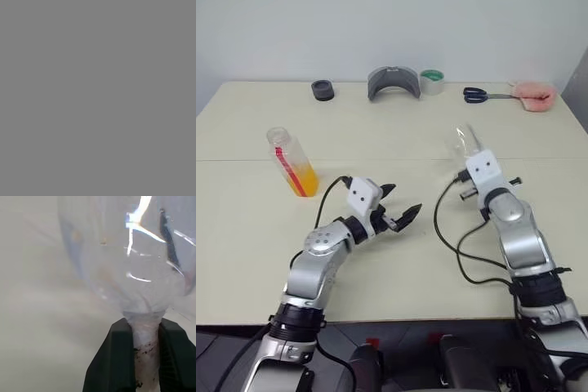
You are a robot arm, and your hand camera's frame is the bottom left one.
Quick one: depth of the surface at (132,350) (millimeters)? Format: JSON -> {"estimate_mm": 66}
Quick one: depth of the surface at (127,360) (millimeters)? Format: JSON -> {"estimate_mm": 63}
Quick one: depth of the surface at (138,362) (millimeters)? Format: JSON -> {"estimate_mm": 77}
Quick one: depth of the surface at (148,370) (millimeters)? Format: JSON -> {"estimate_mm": 77}
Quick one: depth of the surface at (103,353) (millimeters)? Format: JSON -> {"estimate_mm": 68}
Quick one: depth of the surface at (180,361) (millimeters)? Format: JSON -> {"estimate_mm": 62}
